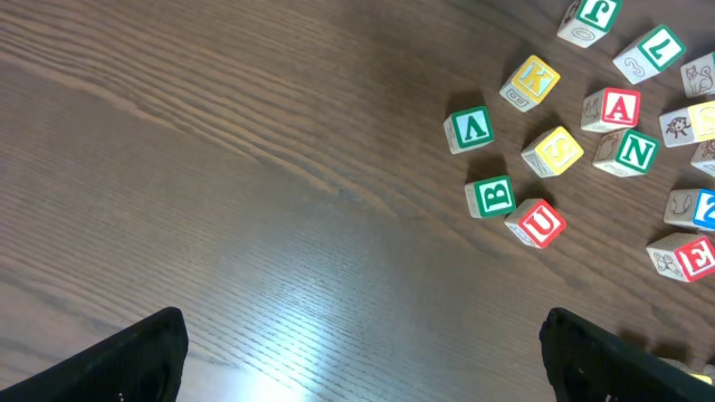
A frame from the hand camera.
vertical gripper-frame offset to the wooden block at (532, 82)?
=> A correction of 0.030 m up.
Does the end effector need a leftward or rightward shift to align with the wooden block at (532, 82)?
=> Right, judging by the image.
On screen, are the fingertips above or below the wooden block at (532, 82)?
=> In the photo, the fingertips are below the wooden block at (532, 82).
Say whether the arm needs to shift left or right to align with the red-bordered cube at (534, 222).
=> Right, I think.
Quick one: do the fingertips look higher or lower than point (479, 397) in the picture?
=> The fingertips are higher in the picture.
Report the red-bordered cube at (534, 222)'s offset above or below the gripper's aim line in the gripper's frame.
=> You'd move 0.073 m down.
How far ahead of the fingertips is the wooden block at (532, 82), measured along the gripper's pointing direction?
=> It's 0.240 m.
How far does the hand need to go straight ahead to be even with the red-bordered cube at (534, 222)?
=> 0.187 m along the approach axis.
